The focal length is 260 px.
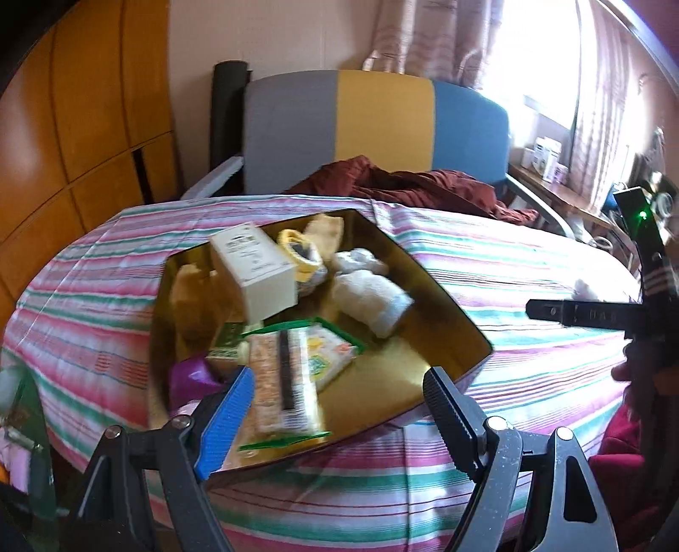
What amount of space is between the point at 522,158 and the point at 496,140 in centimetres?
48.2

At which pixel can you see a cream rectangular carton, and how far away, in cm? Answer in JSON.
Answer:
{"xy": [254, 271], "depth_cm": 21.0}

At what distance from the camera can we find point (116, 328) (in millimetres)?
261

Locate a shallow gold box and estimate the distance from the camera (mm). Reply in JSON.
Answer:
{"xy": [442, 295], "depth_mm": 241}

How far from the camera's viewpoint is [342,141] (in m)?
0.865

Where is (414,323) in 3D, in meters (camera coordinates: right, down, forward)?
(0.084, 0.029, 0.277)

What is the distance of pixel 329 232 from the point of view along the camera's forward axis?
31.9 centimetres

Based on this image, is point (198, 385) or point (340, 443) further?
point (198, 385)

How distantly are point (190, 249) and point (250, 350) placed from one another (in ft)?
0.633

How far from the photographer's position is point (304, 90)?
0.767 m

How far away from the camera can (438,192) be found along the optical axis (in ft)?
1.895

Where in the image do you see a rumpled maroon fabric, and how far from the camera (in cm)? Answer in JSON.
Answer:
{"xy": [424, 182], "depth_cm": 58.5}

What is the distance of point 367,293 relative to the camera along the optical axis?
0.250 metres

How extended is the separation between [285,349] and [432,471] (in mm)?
157

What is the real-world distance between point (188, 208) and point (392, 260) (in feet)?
1.600

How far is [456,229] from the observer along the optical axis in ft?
1.464

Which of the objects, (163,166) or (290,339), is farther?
(163,166)

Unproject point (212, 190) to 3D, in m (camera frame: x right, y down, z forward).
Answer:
(-0.395, -0.334, 0.702)

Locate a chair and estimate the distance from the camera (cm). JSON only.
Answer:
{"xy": [382, 123], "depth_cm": 81.9}

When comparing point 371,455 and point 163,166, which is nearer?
point 371,455

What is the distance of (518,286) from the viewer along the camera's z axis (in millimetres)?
339
